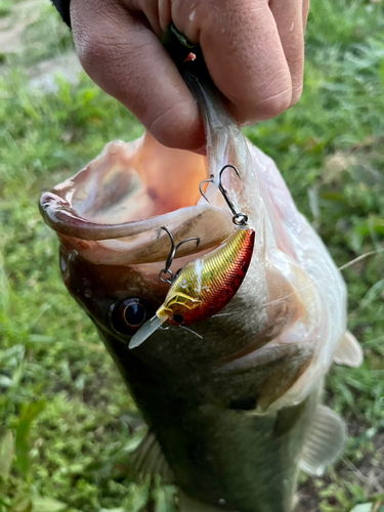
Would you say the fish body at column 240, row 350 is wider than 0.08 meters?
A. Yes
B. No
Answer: A
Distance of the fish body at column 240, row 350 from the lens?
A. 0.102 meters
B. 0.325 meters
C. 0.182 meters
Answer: B
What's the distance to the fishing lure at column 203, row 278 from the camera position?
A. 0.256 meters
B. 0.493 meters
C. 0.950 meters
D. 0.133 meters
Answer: A
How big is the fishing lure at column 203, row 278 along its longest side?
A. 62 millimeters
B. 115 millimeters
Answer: A
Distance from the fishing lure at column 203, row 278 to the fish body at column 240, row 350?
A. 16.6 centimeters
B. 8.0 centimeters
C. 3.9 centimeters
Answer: B
